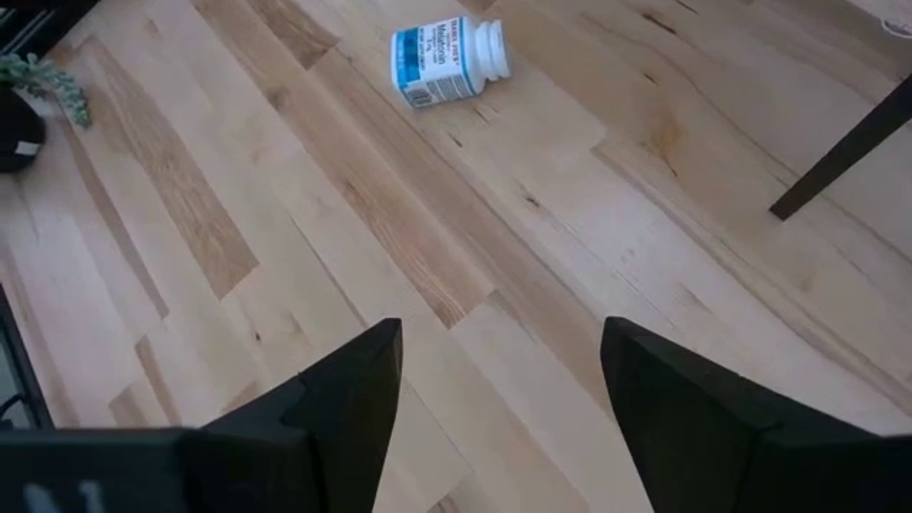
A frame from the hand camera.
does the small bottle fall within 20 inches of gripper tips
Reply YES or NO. YES
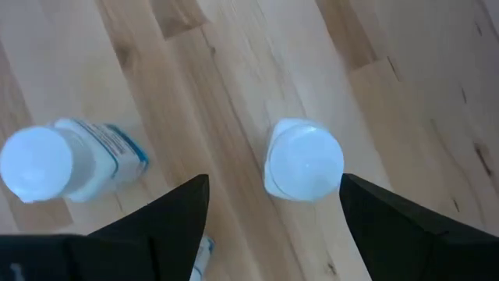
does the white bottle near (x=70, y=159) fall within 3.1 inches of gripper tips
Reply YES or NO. NO
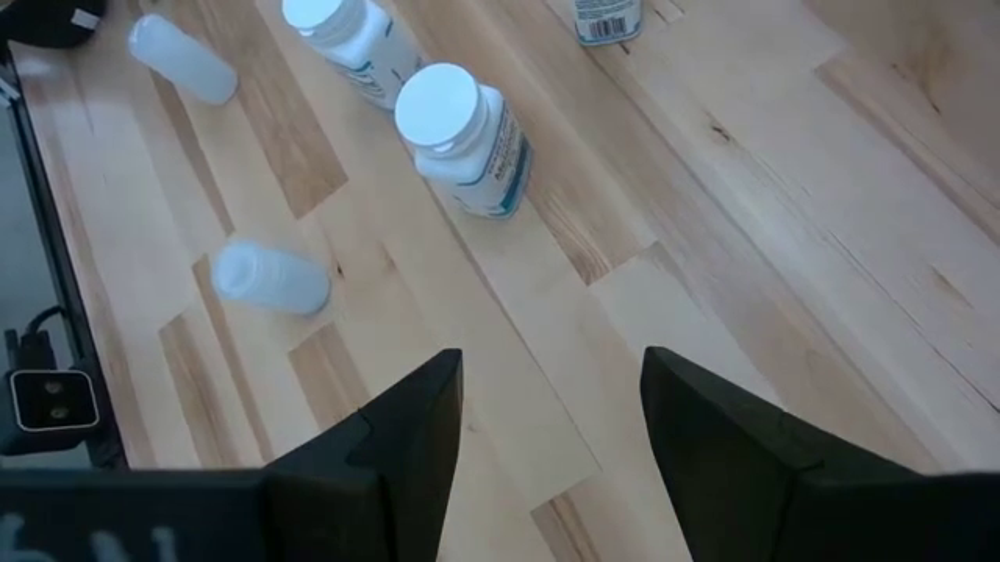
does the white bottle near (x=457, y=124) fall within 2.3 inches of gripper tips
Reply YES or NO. NO
